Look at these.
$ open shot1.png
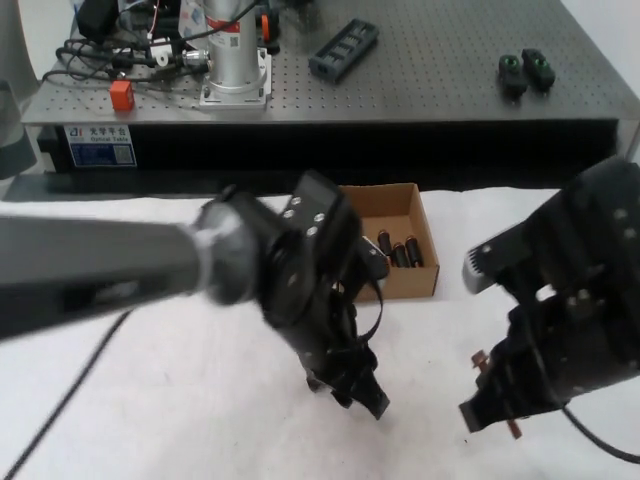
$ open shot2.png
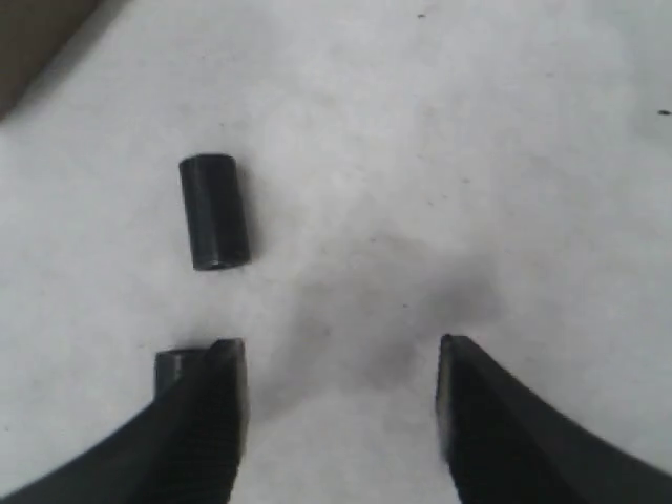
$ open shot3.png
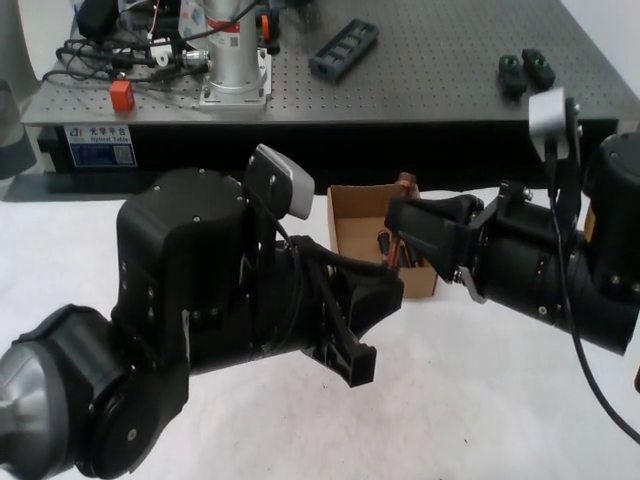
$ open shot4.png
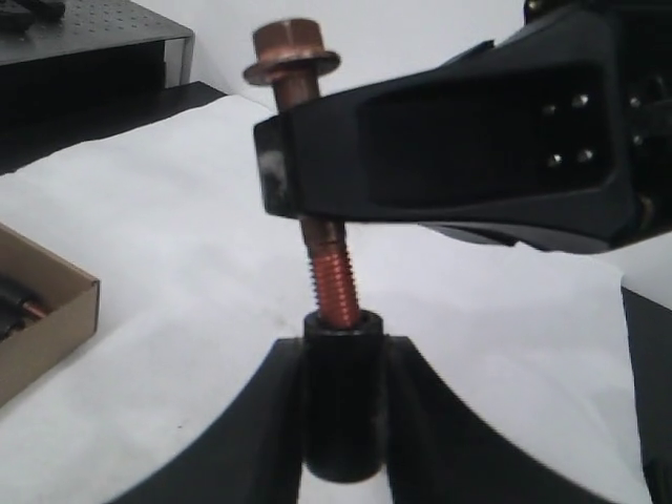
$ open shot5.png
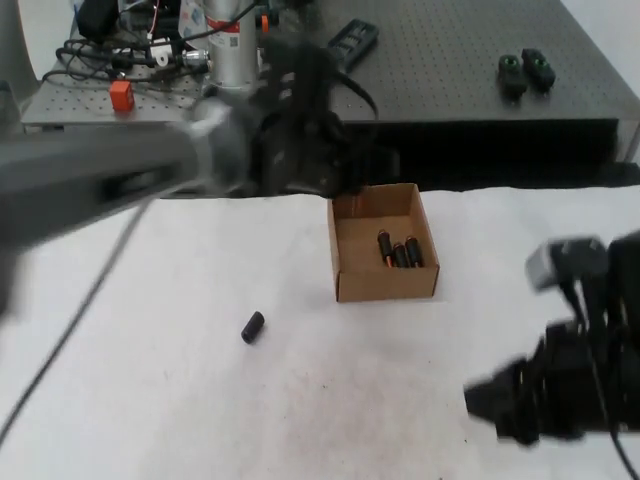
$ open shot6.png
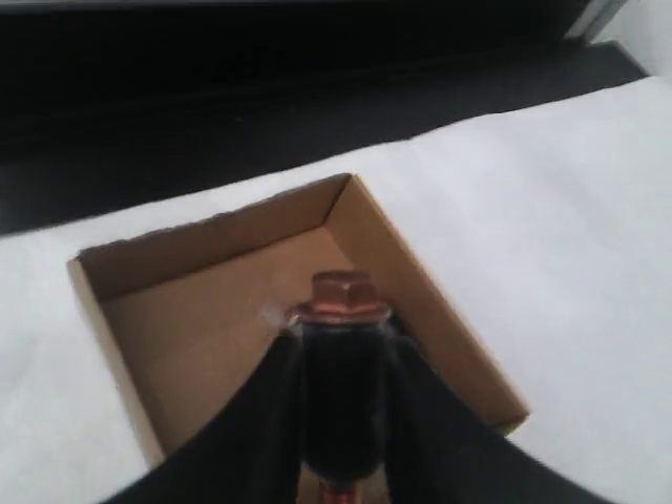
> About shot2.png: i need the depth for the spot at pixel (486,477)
88 mm
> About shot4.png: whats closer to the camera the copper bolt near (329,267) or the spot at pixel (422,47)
the copper bolt near (329,267)
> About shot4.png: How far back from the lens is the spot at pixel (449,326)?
474 mm
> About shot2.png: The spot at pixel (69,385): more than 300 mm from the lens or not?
nope
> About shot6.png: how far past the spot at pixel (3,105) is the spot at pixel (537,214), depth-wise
49 mm
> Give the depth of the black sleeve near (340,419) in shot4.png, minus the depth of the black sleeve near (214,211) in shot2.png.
-31 mm
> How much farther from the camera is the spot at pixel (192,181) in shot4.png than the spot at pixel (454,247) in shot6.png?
251 mm
